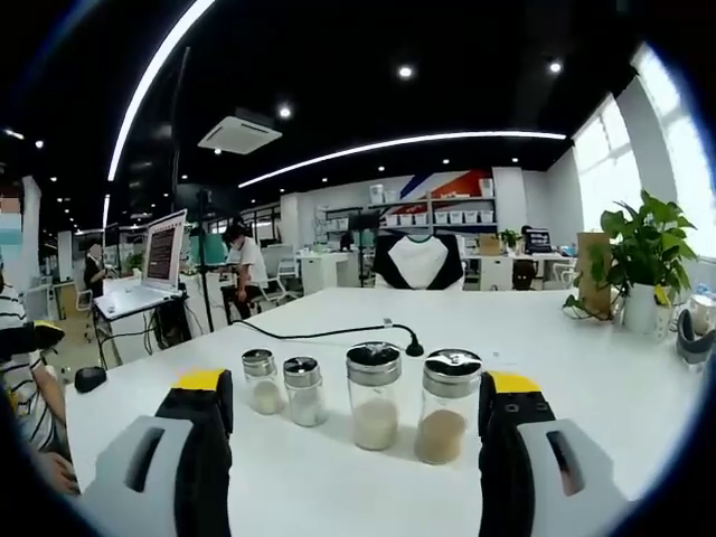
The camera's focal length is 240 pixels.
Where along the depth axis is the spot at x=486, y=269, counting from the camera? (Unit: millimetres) Somewhere near 2365 millimetres.
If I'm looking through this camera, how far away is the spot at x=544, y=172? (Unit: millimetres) Close to 3657 millimetres.
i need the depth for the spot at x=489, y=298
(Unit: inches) Around 30.7 inches.
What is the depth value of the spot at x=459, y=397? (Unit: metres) About 0.162 metres from the camera.
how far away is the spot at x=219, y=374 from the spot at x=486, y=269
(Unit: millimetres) It comes to 2738 millimetres.
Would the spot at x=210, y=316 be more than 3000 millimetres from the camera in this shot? No
